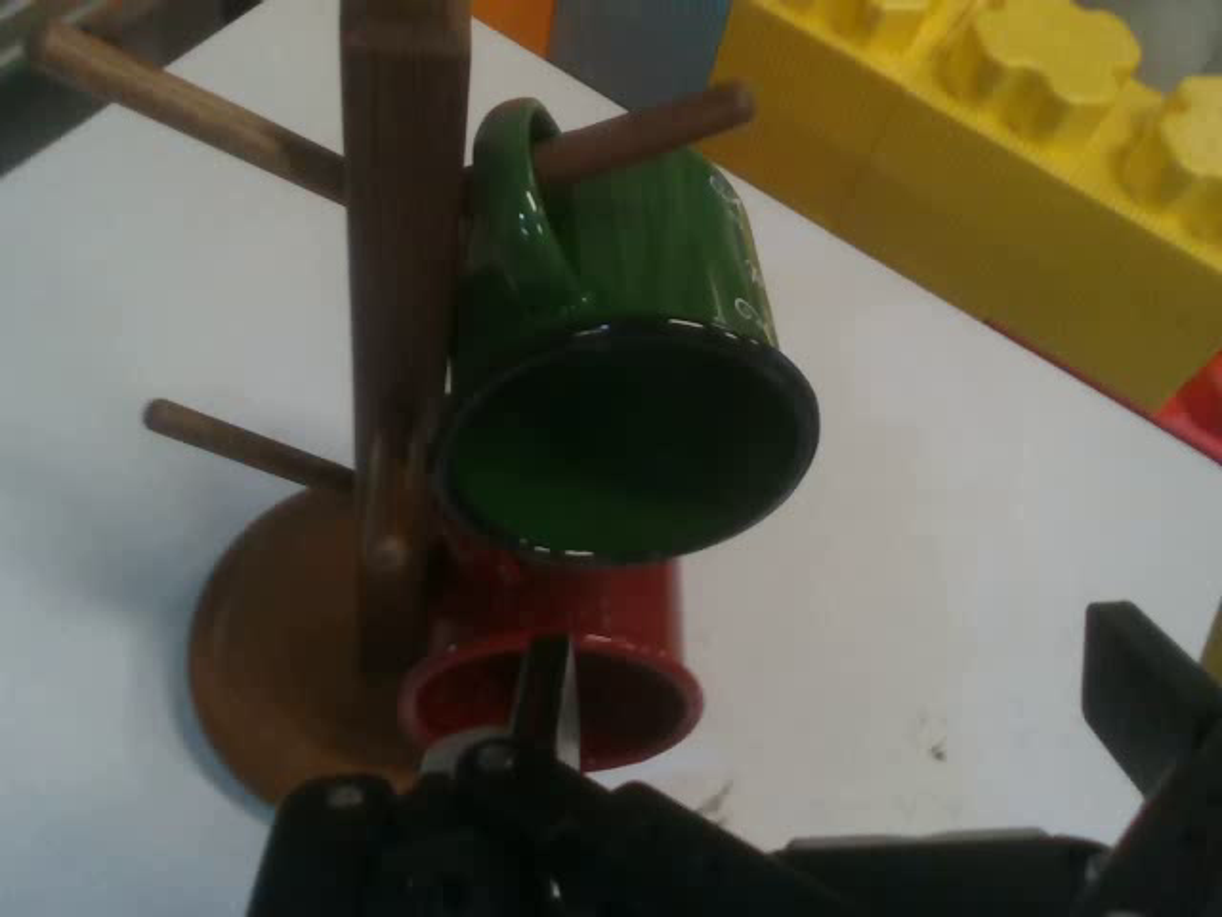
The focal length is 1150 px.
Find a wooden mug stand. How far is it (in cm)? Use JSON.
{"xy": [308, 635], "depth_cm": 42.5}
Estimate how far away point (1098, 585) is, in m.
0.520
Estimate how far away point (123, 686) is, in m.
0.421
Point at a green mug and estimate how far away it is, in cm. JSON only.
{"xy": [631, 421], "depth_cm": 31.1}
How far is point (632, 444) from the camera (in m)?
0.310
